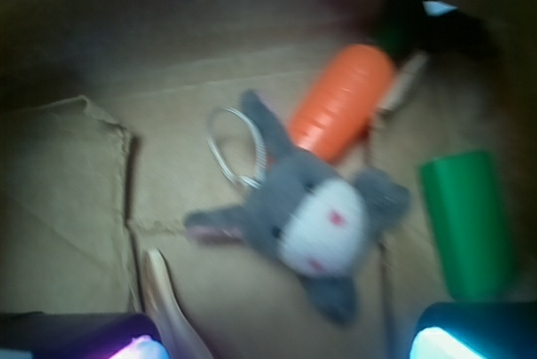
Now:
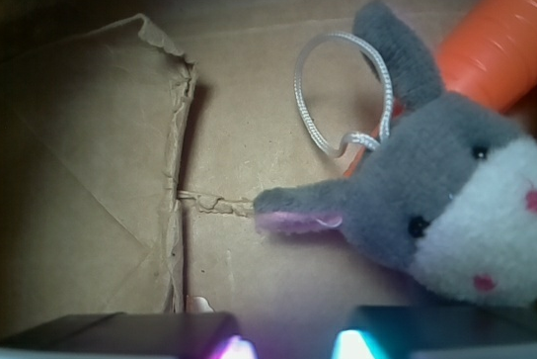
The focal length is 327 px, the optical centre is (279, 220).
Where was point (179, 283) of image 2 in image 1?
[135, 289]
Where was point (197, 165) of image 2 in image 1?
[137, 200]
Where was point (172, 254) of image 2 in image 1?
[127, 269]
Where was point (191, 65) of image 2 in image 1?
[124, 128]
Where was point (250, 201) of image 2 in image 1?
[180, 222]
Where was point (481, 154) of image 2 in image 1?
[309, 189]
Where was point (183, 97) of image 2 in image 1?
[121, 152]
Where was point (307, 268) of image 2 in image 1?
[227, 265]
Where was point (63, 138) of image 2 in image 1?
[24, 188]
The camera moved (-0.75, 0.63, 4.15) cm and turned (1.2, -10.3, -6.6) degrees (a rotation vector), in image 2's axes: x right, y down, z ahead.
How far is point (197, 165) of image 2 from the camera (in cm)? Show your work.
Same point in image 1: (137, 200)
Lens distortion: small
Corrected for the turn = (137, 200) rotated by (-1.2, 10.3, 6.6) degrees = (205, 196)
Shift in y = 196 - 165 = 31 px
Pixels from centre = 196 - 220 = -24 px
Depth = (focal length × move down - pixels from centre × move ahead) / shift = (327 × 0.63 - (-24) × 4.15) / 31 = (206.01 - (-99.6)) / 31 = 305.61 / 31 = 9.9 cm
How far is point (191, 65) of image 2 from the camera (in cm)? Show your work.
Same point in image 1: (124, 128)
Lens distortion: small
Corrected for the turn = (124, 128) rotated by (-1.2, 10.3, 6.6) degrees = (202, 128)
Shift in y = 128 - 65 = 63 px
Pixels from centre = 128 - 220 = -92 px
Depth = (focal length × move down - pixels from centre × move ahead) / shift = (327 × 0.63 - (-92) × 4.15) / 63 = (206.01 - (-381.8)) / 63 = 587.81 / 63 = 9.3 cm
